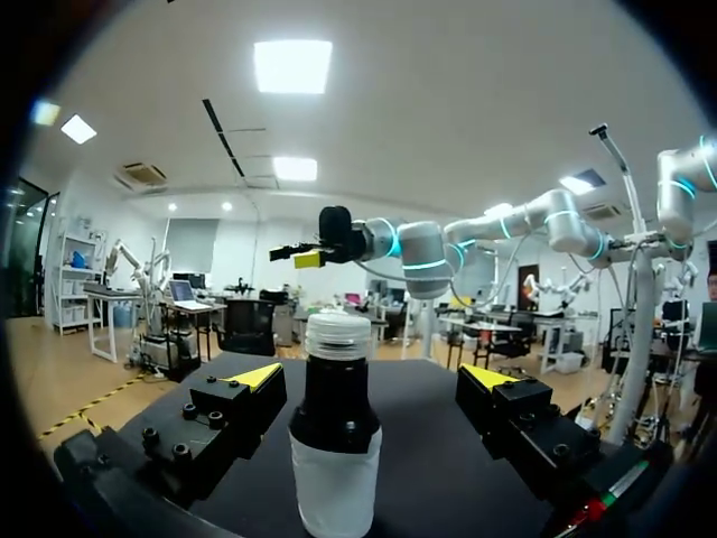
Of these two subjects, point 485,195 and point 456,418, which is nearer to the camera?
point 456,418

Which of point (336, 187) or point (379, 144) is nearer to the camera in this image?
point (379, 144)

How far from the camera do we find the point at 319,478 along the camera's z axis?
10.5cm

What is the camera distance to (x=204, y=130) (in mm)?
1435

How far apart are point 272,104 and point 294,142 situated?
1.552 feet

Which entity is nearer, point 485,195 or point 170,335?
point 170,335

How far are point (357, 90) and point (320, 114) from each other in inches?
14.49

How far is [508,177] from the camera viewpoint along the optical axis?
6.525 feet

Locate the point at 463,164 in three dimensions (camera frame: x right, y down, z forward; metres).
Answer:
(0.919, -1.059, 1.930)

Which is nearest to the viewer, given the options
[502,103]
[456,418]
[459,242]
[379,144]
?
[456,418]

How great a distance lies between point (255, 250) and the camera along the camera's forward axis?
3300 mm

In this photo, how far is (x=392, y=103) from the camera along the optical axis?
4.344 ft

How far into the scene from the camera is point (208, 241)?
3.059 meters

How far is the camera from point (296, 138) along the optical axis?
1710 mm

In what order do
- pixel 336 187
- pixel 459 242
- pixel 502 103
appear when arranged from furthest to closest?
pixel 336 187 > pixel 502 103 > pixel 459 242

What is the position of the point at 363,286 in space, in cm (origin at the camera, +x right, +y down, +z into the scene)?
(-3.7, 16.1, 385.6)

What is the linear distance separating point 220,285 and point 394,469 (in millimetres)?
3581

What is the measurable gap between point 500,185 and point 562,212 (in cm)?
208.8

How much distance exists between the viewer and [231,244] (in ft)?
10.404

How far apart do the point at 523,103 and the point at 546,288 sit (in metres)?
3.184

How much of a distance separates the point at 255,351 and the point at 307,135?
1.753 metres

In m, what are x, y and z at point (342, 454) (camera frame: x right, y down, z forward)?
(-0.014, 0.103, 0.109)

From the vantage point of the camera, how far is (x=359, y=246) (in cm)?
47.0
